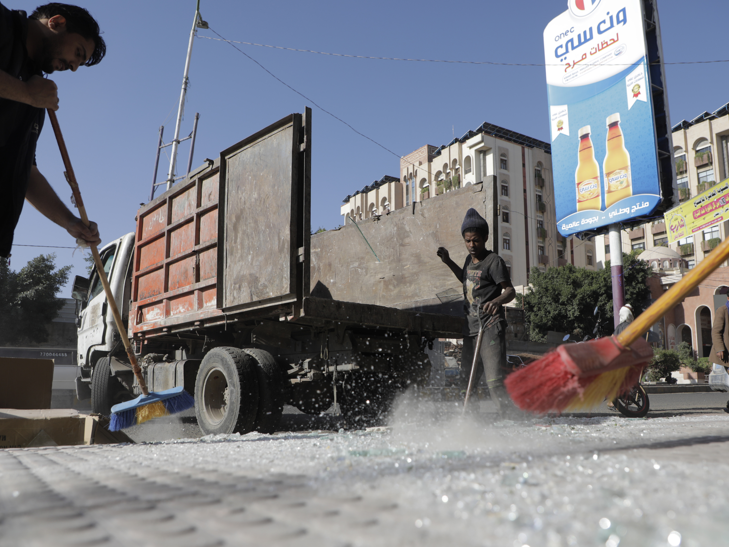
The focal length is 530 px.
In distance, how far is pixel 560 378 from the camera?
86.4 inches

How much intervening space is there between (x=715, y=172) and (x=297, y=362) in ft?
156

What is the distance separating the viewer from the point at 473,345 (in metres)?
4.70

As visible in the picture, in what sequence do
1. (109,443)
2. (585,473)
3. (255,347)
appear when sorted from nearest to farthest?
(585,473) < (109,443) < (255,347)

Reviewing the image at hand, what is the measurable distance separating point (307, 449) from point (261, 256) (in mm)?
2571

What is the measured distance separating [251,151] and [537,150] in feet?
164

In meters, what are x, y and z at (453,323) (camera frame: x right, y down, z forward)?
(0.89, 0.50, 5.27)

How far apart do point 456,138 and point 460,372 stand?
154 ft

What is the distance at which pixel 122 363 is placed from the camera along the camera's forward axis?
744cm

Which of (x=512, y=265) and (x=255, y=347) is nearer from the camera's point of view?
(x=255, y=347)

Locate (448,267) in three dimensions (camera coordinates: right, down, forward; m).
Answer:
(0.87, -0.06, 5.52)

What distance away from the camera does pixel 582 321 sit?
115ft

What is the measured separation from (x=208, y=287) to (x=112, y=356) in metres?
3.07

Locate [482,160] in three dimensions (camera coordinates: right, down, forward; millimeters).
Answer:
(10564, -10095, 47464)

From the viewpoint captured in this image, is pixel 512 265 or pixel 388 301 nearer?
pixel 388 301

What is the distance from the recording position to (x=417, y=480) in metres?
1.36

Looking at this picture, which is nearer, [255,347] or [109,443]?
[109,443]

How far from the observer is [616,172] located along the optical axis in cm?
1995

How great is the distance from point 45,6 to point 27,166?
77cm

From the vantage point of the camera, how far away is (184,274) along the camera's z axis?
5.84 m

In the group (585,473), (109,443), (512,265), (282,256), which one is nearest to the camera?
(585,473)

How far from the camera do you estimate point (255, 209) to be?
486cm

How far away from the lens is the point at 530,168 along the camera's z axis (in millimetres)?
49091
